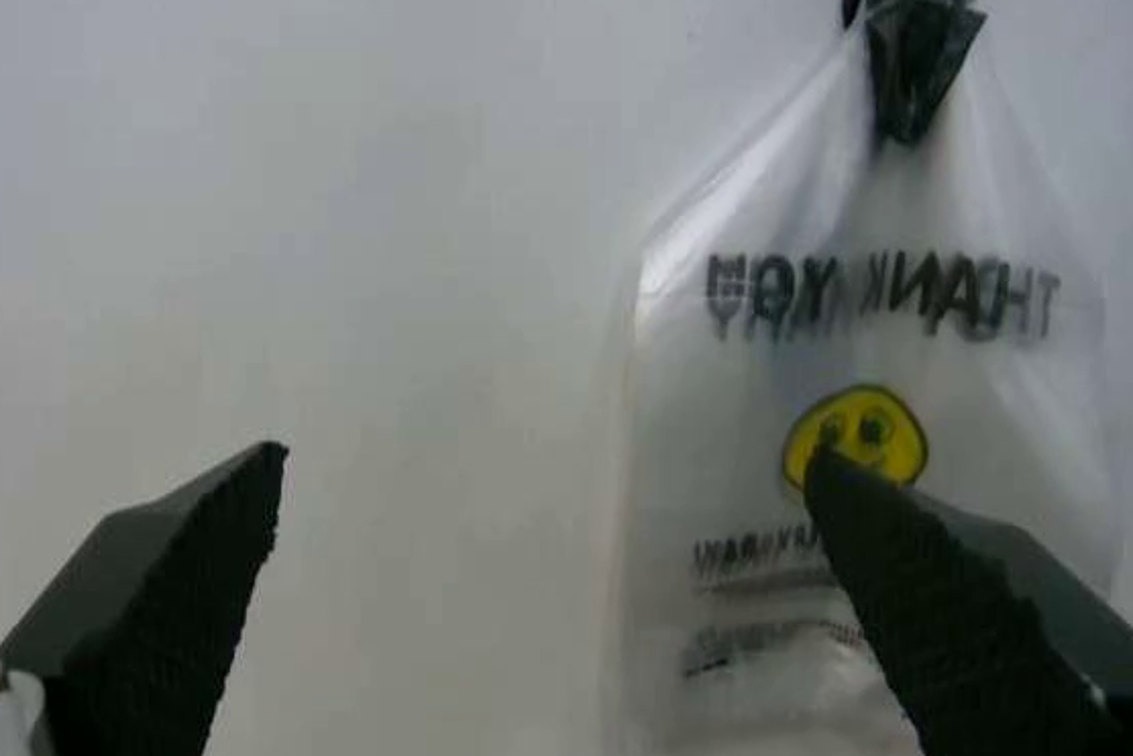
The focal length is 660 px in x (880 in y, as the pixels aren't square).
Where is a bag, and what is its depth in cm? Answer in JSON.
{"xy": [860, 292], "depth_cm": 42.7}
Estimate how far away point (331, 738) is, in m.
0.514
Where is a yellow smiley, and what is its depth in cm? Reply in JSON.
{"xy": [869, 424], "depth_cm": 45.9}
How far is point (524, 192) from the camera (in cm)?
42.0
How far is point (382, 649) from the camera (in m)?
0.497
